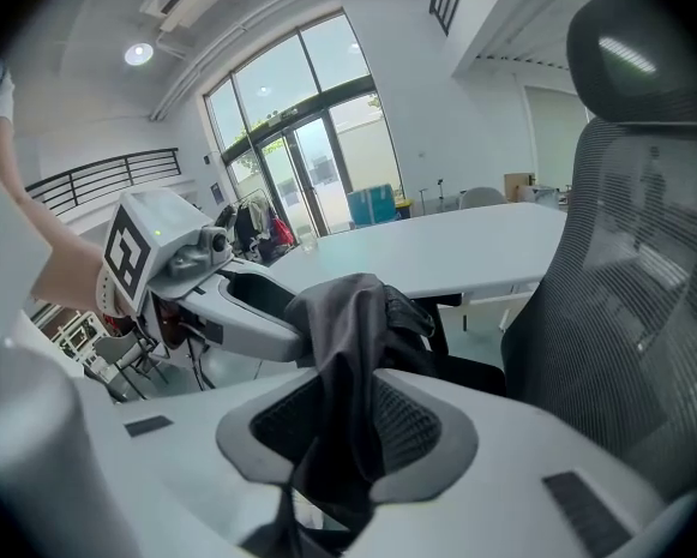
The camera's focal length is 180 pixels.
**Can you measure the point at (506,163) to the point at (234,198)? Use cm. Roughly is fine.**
That's roughly 510 centimeters.

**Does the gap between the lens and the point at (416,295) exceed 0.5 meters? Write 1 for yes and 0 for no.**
0

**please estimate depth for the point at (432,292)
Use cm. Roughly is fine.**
Roughly 29 centimeters from the viewpoint.

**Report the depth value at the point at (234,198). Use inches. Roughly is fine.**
It's about 135 inches away.

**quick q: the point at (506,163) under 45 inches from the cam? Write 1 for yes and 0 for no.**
0

